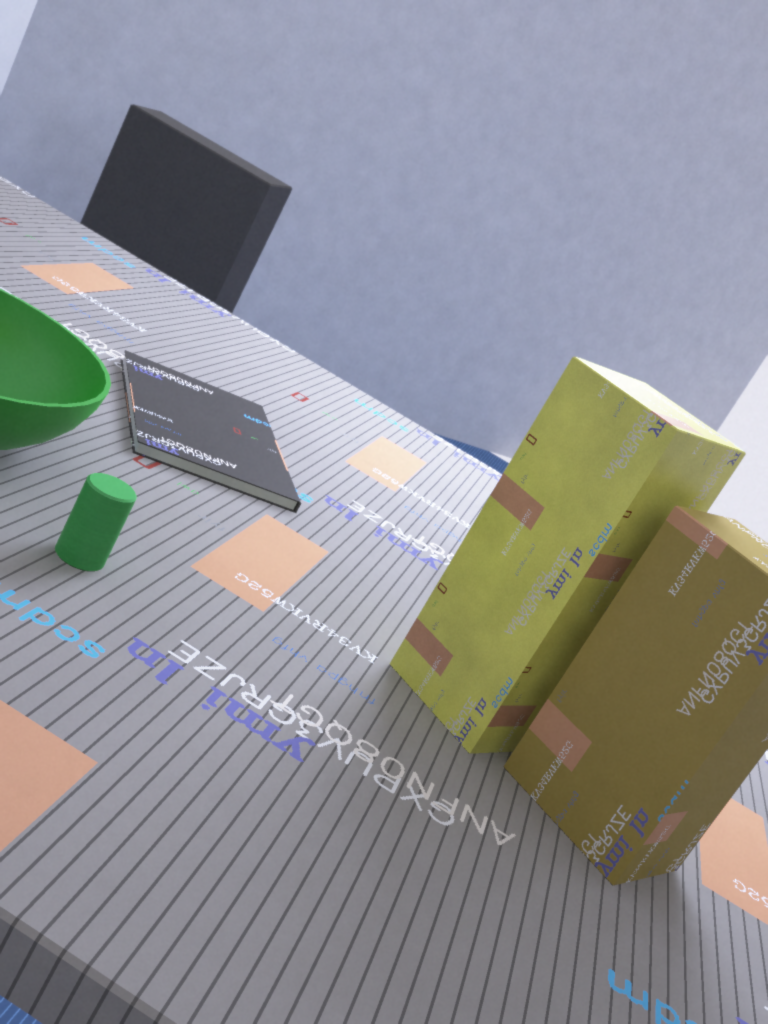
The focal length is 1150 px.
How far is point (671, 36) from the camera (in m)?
4.53
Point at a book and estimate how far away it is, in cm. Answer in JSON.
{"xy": [204, 432], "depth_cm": 81.8}
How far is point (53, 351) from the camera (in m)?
0.71
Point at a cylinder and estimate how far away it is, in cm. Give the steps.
Location: (95, 522)
Endpoints: (74, 567), (115, 478)
Size in pixels = √((115 - 74)² + (567 - 478)²) = 98 px
Actual size ≈ 4.9 cm
Distance = focal length · actual size / size in pixels = 1150 · 4.9 / 98 = 57.5 cm
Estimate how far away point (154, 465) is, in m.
0.75
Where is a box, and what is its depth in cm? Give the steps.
Location: (659, 703)
Endpoints: (584, 643), (759, 758)
Size in pixels = √((759 - 584)² + (758 - 643)²) = 209 px
Actual size ≈ 10.4 cm
Distance = focal length · actual size / size in pixels = 1150 · 10.4 / 209 = 57.2 cm
